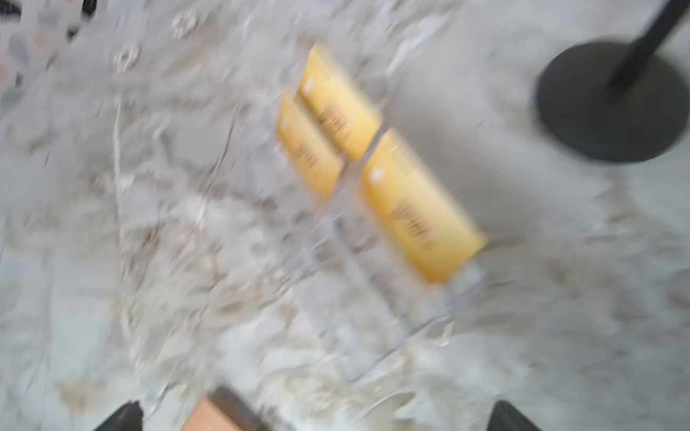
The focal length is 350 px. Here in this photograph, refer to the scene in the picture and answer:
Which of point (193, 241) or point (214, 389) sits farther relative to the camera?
point (193, 241)

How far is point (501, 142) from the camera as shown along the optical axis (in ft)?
1.076

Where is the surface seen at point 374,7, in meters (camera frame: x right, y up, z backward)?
(0.032, 0.226, -0.418)

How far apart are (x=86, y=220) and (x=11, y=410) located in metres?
0.179

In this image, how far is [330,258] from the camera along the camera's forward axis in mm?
310

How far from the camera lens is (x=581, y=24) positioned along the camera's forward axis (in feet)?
1.191

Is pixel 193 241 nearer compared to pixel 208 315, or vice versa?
pixel 208 315

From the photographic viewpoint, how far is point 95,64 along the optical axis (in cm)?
46.5

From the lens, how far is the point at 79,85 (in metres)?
0.456

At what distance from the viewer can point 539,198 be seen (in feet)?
0.997

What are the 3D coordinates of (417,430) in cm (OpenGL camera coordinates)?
(5.0, -14.2, -25.3)

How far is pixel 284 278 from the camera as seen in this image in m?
0.310

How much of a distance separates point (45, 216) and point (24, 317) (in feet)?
0.353

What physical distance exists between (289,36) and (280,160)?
163 millimetres

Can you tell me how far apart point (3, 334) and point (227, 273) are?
24.7 centimetres

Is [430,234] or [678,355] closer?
[430,234]

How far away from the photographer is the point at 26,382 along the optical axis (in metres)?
0.310
